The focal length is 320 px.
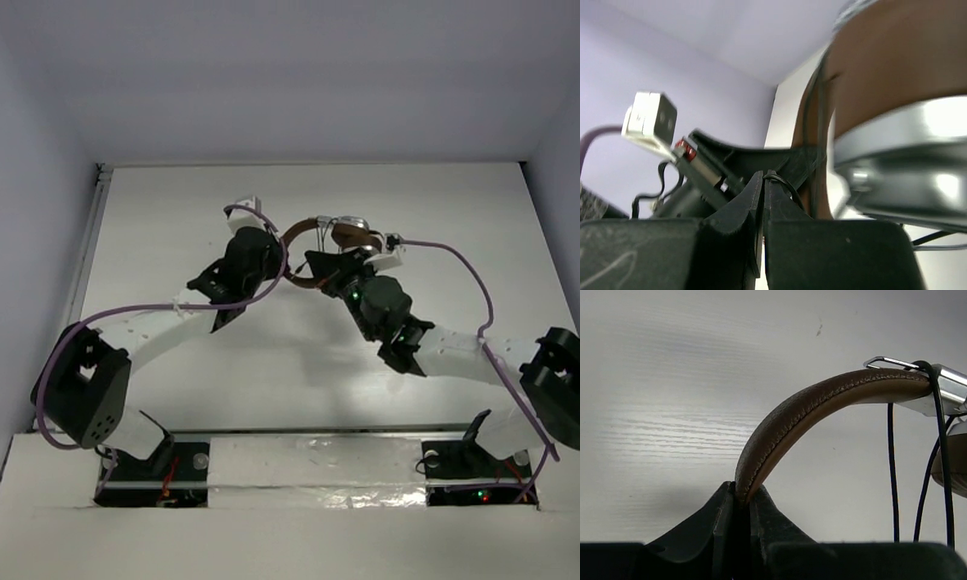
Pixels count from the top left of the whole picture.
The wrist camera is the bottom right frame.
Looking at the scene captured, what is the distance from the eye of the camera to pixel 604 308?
0.274 meters

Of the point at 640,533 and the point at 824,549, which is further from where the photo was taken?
the point at 640,533

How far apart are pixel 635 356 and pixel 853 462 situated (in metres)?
0.262

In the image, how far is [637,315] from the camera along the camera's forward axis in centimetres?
28.8

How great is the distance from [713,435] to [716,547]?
231mm

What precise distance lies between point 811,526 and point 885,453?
15.1cm

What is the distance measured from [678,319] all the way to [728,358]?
0.198 feet

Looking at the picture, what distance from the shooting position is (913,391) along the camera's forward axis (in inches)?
5.59

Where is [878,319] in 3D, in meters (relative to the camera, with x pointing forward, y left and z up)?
(0.469, -0.147, 0.162)

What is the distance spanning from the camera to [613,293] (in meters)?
0.281

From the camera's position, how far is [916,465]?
0.444 meters

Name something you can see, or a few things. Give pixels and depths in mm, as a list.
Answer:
- brown headband [818,404]: 127 mm

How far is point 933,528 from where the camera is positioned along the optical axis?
1.425 ft

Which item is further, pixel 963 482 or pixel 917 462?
pixel 917 462

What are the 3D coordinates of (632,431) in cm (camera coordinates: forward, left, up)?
(26.3, 11.9, 0.3)

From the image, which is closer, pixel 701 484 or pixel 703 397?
pixel 701 484

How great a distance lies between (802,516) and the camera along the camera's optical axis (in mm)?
332

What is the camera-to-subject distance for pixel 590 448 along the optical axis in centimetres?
24.4
